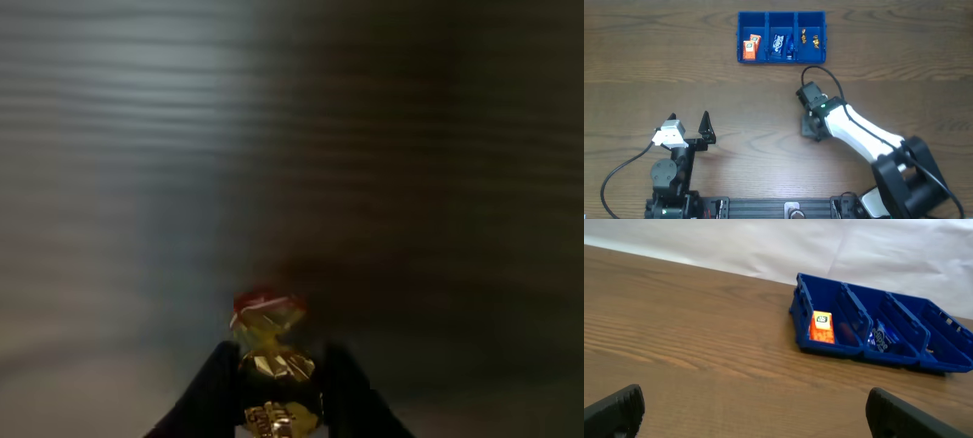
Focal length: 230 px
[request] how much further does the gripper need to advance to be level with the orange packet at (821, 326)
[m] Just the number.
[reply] 0.277
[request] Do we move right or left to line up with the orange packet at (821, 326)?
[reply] right
